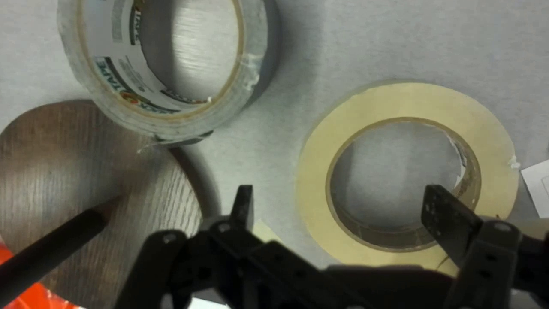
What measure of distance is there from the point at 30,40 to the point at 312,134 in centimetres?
19.6

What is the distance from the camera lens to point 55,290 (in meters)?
0.256

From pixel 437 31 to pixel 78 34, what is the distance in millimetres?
182

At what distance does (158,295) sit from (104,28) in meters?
0.142

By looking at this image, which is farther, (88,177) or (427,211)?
(88,177)

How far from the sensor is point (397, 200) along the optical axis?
0.201m

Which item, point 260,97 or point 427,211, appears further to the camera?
point 260,97

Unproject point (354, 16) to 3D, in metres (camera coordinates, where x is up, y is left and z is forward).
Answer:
(0.076, -0.043, 0.173)

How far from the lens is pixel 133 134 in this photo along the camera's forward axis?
0.200m

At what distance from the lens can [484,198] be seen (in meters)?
0.166

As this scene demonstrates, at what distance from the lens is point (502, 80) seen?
171 mm

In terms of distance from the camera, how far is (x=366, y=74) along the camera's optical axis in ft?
0.594

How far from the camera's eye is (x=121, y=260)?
0.773 feet

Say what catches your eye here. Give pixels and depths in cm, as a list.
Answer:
- grey tape (70, 38): 15.1 cm

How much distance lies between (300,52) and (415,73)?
0.066 m

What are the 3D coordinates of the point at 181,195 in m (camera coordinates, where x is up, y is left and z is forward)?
(-0.027, 0.063, 0.210)

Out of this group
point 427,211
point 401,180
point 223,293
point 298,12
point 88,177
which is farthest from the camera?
point 88,177

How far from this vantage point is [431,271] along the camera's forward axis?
0.311 feet
